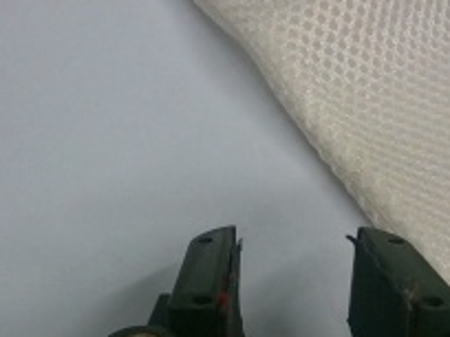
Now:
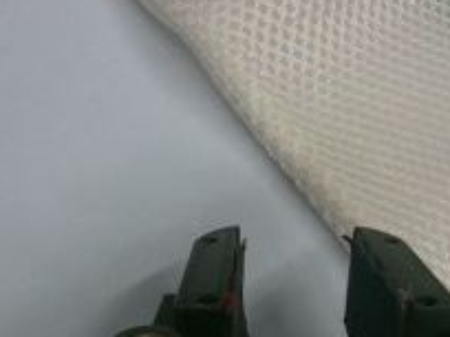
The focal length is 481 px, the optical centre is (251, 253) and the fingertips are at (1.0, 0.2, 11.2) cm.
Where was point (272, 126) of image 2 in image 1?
[325, 131]
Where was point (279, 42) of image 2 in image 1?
[335, 51]
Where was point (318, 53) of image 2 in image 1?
[372, 63]
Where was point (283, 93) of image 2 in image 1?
[337, 100]
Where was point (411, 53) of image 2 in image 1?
out of view
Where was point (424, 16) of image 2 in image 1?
out of view
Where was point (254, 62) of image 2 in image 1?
[311, 69]
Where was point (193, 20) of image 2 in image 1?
[253, 27]
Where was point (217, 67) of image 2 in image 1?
[274, 72]
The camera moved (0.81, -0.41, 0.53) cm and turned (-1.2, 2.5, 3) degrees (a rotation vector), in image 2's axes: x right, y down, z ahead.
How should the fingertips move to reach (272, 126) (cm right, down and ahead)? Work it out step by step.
Same point in image 1: (325, 131)
Lens distortion: small
With the camera's turn undone = (325, 131) rotated by (1.2, -2.5, -3) degrees = (297, 118)
Disparity in x = 297 - 272 = 25 px
Pixels from centre = 297 - 251 = 46 px
Depth = (focal length × move right - pixels from centre × move ahead) / disparity = (481 × 0.81 - 46 × 0.53) / 25 = (389.61 - 24.38) / 25 = 365.23 / 25 = 14.6 cm
Right of the camera = (x - centre x) × depth / focal length = (272 - 251) × 14.6 / 481 = 0.6 cm
Down from the camera = (y - centre y) × depth / focal length = (126 - 253) × 14.6 / 481 = -3.9 cm
Offset = (right, down, depth) - fingertips = (0.6, -3.9, 14.6) - (1.0, 0.2, 11.2) = (-0.4, -4.1, 3.4) cm
Between the fingers? no
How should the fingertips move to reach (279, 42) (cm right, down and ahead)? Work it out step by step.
Same point in image 1: (335, 51)
Lens distortion: small
With the camera's turn undone = (335, 51) rotated by (1.2, -2.5, -3) degrees = (303, 37)
Disparity in x = 303 - 279 = 24 px
Pixels from centre = 303 - 251 = 52 px
Depth = (focal length × move right - pixels from centre × move ahead) / disparity = (481 × 0.81 - 52 × 0.53) / 24 = (389.61 - 27.56) / 24 = 362.05 / 24 = 15.1 cm
Right of the camera = (x - centre x) × depth / focal length = (279 - 251) × 15.1 / 481 = 0.9 cm
Down from the camera = (y - centre y) × depth / focal length = (42 - 253) × 15.1 / 481 = -6.6 cm
Offset = (right, down, depth) - fingertips = (0.9, -6.6, 15.1) - (1.0, 0.2, 11.2) = (-0.1, -6.8, 3.9) cm
Between the fingers? no
